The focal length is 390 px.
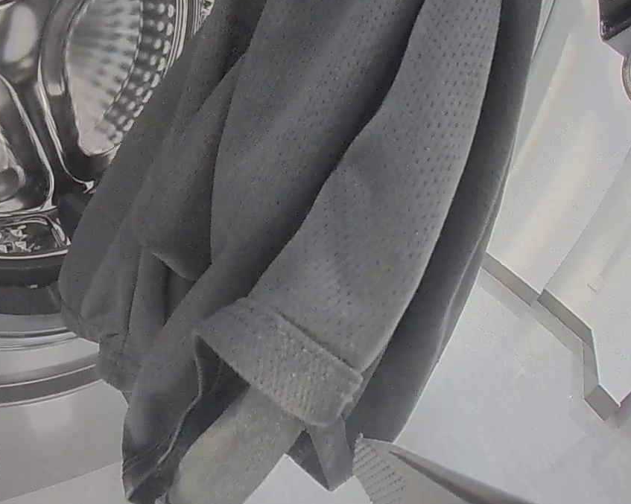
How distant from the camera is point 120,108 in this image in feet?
1.561

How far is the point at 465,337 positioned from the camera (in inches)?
57.62

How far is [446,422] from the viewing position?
0.958 meters

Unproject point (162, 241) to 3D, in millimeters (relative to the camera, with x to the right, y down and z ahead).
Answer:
(-44, -3, 105)

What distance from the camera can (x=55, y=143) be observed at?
16.20 inches

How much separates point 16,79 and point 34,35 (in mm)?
56

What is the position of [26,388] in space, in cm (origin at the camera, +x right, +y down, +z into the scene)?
(-21.1, 10.9, 22.6)

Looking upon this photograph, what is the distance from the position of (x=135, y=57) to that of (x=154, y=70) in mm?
33

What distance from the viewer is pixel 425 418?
0.924m

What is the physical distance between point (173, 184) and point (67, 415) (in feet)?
1.008

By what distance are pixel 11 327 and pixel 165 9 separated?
1.499 ft

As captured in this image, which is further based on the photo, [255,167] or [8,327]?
[8,327]

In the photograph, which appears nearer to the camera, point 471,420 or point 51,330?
point 51,330

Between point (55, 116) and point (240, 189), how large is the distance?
44.6 centimetres

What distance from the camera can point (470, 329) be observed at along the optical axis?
155.9cm

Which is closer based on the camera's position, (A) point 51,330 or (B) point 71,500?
(A) point 51,330

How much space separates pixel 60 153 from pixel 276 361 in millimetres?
505

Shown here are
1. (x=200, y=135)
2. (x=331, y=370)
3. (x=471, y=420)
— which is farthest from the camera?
(x=471, y=420)

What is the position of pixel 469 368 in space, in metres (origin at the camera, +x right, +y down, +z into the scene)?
(0.517, 0.366, 1.274)

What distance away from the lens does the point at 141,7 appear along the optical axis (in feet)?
1.384

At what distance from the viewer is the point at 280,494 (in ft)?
1.827

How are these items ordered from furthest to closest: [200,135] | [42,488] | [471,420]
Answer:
1. [471,420]
2. [42,488]
3. [200,135]

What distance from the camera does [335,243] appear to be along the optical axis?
0.082 meters
